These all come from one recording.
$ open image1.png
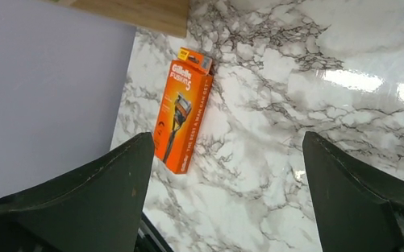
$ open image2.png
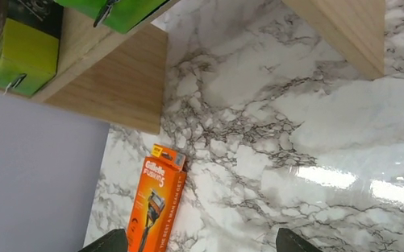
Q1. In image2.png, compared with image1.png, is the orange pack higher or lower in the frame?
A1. lower

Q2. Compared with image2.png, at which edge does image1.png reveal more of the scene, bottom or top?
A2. bottom

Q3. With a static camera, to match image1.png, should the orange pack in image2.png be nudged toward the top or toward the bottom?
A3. toward the top

